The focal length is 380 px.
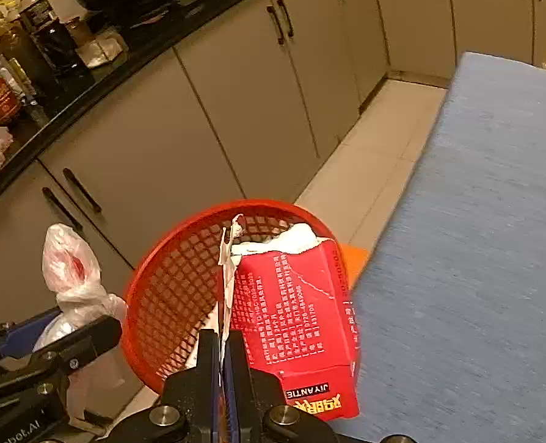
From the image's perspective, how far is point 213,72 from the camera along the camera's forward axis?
88.4 cm

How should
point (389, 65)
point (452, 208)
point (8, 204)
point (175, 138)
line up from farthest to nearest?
1. point (389, 65)
2. point (175, 138)
3. point (8, 204)
4. point (452, 208)

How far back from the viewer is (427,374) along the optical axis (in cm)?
22.9

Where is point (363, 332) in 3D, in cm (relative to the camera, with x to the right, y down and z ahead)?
(6.8, 8.0, 26.3)

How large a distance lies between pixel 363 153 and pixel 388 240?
1.23 m

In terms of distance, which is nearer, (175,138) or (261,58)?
(175,138)

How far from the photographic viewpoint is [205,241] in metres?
0.40

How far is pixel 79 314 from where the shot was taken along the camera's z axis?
17.6cm

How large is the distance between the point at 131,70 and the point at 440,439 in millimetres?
785

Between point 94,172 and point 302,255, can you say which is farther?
point 94,172

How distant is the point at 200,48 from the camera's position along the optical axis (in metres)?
0.83

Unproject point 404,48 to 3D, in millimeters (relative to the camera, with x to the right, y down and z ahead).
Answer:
(656, -828, 1602)

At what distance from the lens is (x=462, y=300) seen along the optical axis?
0.845 feet

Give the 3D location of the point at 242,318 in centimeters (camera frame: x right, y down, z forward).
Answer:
(-1.1, 3.8, 14.3)

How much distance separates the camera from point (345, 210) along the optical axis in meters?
1.31

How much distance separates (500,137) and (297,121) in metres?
0.94

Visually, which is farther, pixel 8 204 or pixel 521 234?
pixel 8 204

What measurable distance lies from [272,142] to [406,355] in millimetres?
987

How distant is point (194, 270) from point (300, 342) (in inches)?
11.18

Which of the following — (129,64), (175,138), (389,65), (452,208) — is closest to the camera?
(452,208)

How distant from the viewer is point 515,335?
0.23 m

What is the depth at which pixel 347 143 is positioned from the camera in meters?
1.54

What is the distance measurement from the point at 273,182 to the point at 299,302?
1.10 m
